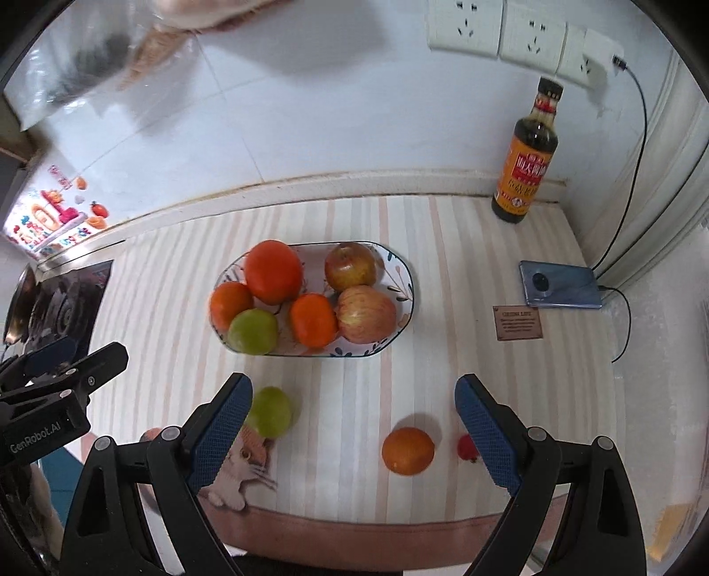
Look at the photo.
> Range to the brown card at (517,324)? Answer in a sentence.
It's 315 mm away.
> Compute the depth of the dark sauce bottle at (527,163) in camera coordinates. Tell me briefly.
Somewhere near 271 mm.
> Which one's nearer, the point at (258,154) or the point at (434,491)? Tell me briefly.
Should be the point at (434,491).
